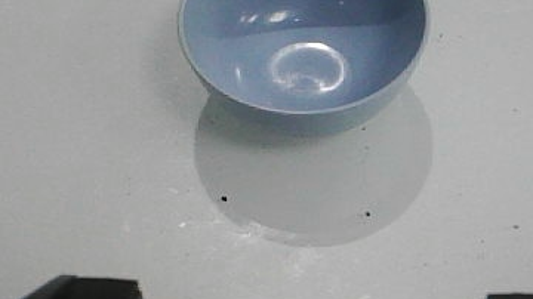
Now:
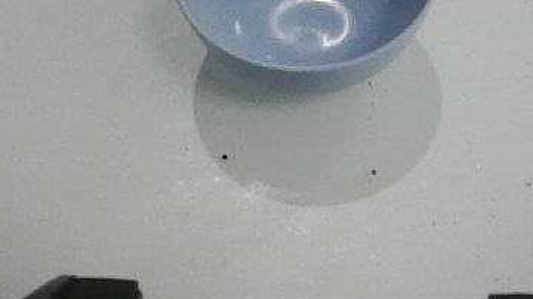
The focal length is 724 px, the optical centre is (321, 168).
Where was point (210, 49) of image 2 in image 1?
[212, 93]
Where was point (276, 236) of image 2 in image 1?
[272, 275]
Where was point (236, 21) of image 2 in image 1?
[236, 67]
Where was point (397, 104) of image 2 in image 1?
[390, 148]
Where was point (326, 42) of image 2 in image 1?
[322, 88]
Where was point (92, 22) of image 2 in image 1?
[97, 67]
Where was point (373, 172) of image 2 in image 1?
[367, 214]
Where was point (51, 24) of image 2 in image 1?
[57, 68]
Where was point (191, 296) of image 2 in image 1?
out of view
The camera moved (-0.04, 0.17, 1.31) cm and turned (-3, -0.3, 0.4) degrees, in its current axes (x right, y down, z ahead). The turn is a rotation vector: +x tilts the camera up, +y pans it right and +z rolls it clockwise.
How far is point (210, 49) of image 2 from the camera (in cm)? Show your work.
Same point in image 1: (212, 93)
Lens distortion: small
With the camera's turn undone = (212, 93) rotated by (3, 0.3, -0.4) degrees = (214, 55)
Shift in y = 55 − 49 = 6 px, too small to triangulate
Depth ≈ 35.9 cm
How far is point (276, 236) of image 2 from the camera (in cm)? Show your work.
Same point in image 1: (272, 275)
Lens distortion: small
With the camera's turn undone = (272, 275) rotated by (3, 0.3, -0.4) degrees = (277, 237)
Shift in x = 277 − 276 = 1 px, too small to triangulate
Depth ≈ 35.7 cm
